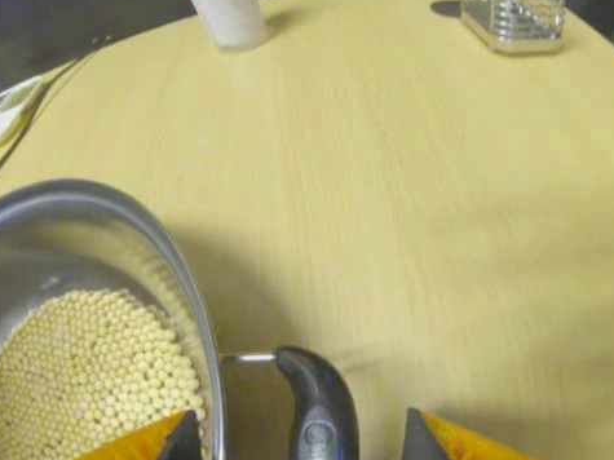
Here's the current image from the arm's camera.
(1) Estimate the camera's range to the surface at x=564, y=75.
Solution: The camera sees the surface at x=564, y=75 at a depth of 11.1 inches.
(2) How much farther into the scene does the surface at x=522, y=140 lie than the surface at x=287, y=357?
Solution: The depth offset of the surface at x=522, y=140 relative to the surface at x=287, y=357 is 5.0 inches.
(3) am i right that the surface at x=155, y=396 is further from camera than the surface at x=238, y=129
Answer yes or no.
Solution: no
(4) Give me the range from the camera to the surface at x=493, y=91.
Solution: Relative to the camera, the surface at x=493, y=91 sits at a depth of 11.3 inches.
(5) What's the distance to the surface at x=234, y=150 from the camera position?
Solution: The camera is separated from the surface at x=234, y=150 by 11.9 inches.
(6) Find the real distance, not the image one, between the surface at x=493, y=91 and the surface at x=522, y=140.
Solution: The 3D distance between the surface at x=493, y=91 and the surface at x=522, y=140 comes to 2.5 inches.
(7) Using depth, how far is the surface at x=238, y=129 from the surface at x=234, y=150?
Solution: The distance of the surface at x=238, y=129 from the surface at x=234, y=150 is about 1.1 inches.
